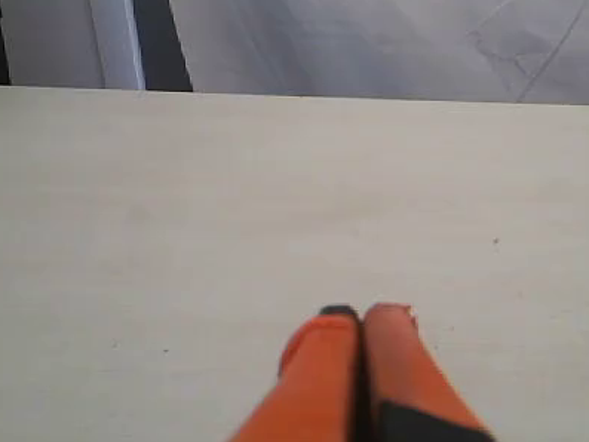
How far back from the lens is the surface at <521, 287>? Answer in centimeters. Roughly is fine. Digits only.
45

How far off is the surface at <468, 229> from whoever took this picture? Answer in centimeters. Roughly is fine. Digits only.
50

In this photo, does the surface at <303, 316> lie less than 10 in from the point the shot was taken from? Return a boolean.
false

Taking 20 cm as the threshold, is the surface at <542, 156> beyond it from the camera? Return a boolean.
true

